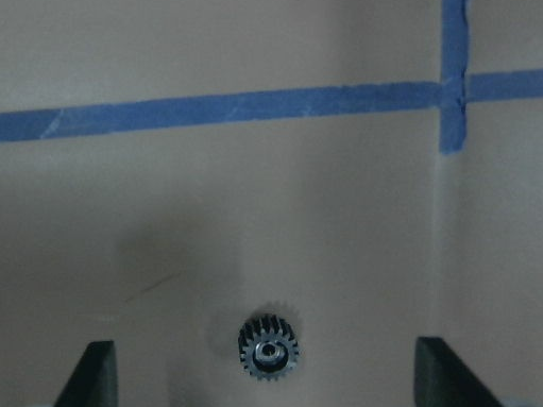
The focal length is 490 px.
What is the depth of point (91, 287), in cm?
18.0
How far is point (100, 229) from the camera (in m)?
0.176
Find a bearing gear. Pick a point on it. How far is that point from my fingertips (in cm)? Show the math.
Where the fingertips would meet: at (262, 349), depth: about 16.0 cm
Bearing gear: at (267, 340), depth: about 18.1 cm
Forward = object depth - fingertip depth = 18.1 - 16.0 = 2.1 cm
Right of the fingertips: about 0.4 cm
Down from the fingertips: about 0.4 cm
Total distance = sqrt(forward^2 + right^2 + down^2) = sqrt(2.1^2 + 0.4^2 + 0.4^2) = 2.2 cm
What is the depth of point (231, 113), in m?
0.170
